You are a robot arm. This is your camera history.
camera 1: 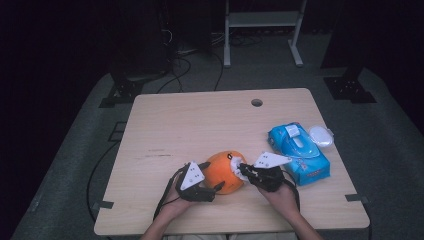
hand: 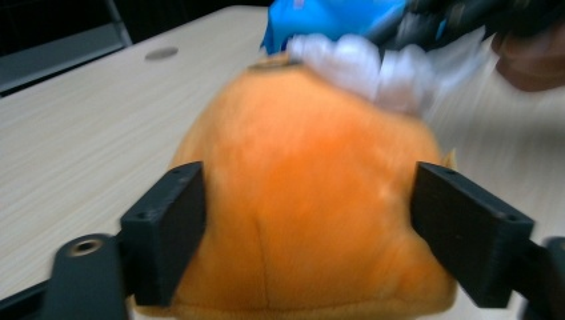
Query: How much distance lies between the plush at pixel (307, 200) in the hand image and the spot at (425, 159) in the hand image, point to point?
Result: Around 1.8 inches.
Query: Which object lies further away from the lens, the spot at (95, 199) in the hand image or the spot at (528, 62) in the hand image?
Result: The spot at (95, 199) in the hand image.
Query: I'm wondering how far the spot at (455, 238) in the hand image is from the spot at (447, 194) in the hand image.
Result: Around 0.4 inches.
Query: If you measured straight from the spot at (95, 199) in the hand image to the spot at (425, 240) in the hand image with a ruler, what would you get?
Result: Around 8.7 inches.
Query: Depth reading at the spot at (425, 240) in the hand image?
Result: Around 3.3 inches.
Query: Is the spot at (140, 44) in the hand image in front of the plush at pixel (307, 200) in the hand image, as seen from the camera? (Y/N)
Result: N.
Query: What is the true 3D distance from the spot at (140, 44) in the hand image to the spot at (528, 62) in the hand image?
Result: Around 20.0 inches.
